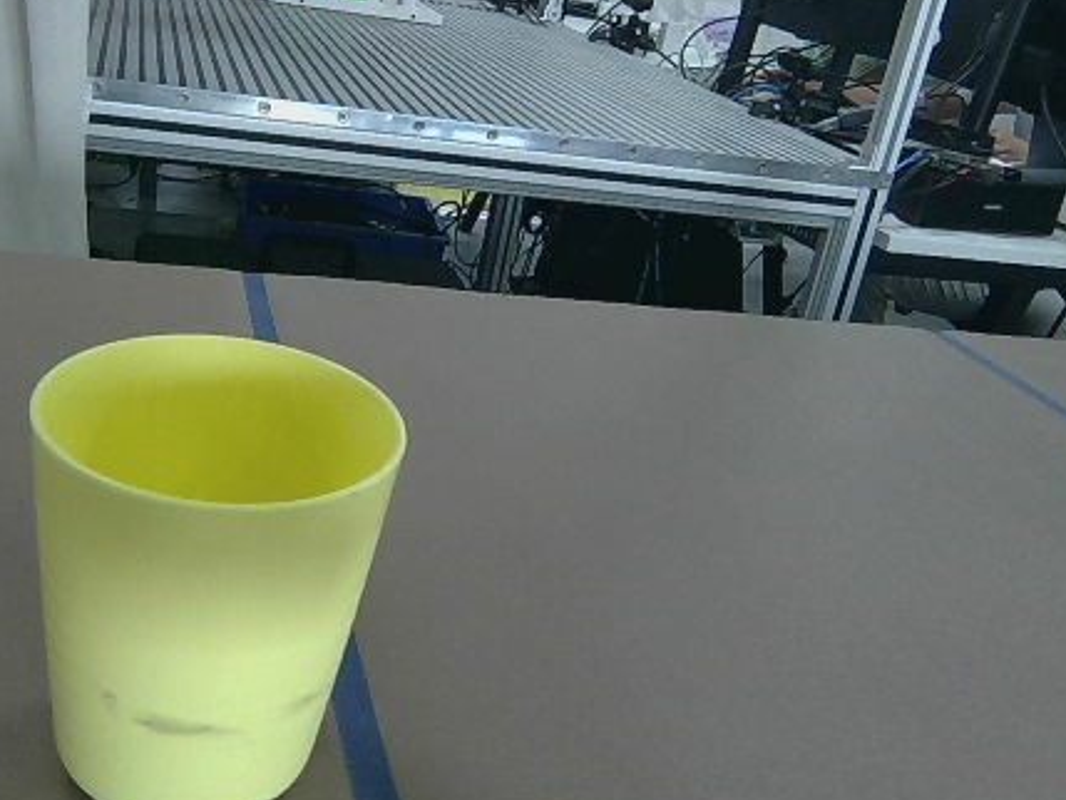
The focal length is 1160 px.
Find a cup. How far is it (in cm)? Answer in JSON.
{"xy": [212, 470], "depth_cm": 28.0}
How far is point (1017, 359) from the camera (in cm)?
64.6
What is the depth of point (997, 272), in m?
1.434
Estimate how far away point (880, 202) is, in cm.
134.0
